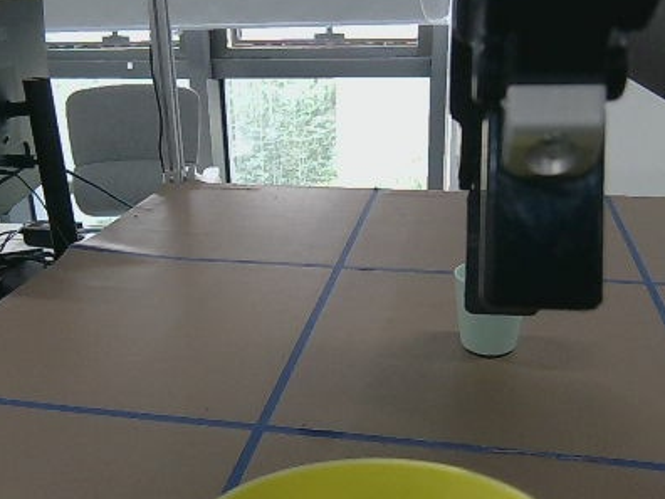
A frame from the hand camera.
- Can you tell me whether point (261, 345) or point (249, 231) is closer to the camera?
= point (261, 345)
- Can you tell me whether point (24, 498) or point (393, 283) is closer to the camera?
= point (24, 498)
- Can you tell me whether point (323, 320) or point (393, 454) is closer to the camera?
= point (393, 454)
